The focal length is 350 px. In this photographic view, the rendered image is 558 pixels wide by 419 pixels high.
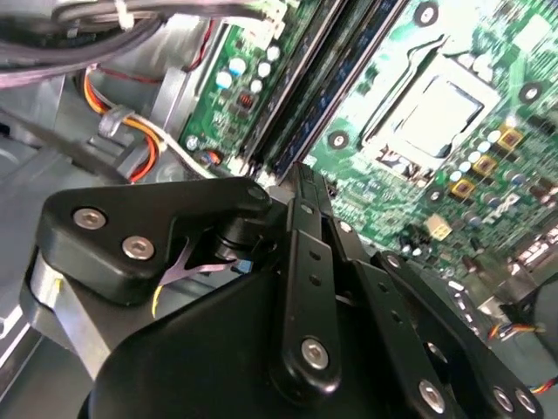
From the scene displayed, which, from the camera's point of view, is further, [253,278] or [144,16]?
[144,16]

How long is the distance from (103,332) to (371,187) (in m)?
0.183

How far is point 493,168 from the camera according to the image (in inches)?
8.28

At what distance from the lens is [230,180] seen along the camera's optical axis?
119 millimetres

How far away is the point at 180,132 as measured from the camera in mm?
207

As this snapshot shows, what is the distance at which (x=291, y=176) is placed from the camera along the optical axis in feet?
0.531

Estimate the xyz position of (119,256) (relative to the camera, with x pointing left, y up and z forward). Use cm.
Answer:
(3.2, -1.0, 7.0)

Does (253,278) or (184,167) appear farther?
(184,167)

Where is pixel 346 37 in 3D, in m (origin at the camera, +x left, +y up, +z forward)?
(-0.034, 0.083, 0.169)

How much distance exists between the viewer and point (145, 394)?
2.02 inches

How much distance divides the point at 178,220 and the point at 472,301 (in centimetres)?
23.9

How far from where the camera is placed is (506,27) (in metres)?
0.169

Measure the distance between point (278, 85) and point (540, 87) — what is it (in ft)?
0.463

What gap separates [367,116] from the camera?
194 mm

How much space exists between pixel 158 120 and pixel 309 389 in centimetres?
18.0

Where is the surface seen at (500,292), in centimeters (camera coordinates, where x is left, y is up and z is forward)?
(-14.9, -5.8, 22.8)

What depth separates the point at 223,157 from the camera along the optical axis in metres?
0.208

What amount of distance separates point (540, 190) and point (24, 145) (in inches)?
12.71

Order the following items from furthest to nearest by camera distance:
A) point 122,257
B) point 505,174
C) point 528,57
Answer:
point 505,174 → point 528,57 → point 122,257

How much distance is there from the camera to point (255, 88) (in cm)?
17.5

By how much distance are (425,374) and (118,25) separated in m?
0.144

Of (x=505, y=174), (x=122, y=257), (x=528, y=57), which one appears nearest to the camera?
(x=122, y=257)

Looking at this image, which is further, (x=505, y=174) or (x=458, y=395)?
(x=505, y=174)
